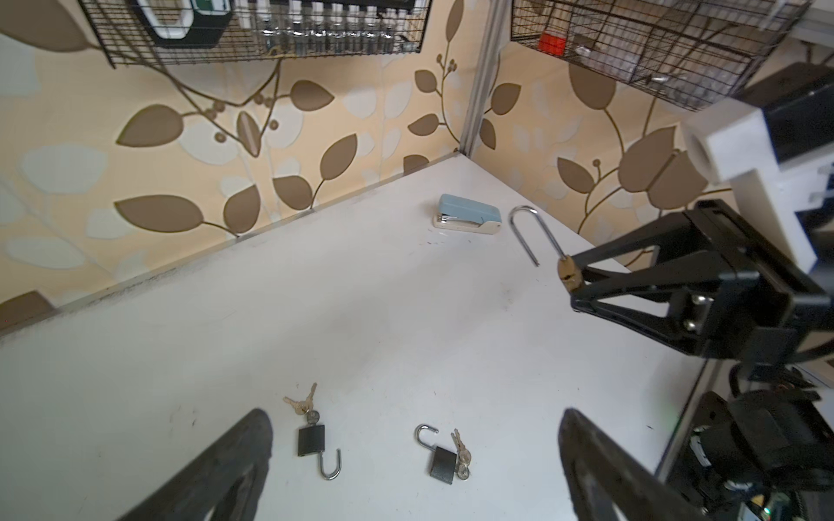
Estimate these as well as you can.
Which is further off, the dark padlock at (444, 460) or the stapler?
the stapler
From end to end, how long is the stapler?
approximately 14.4 centimetres
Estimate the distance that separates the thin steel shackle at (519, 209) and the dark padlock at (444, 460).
approximately 55.7 centimetres
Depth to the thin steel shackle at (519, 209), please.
approximately 73.2 centimetres
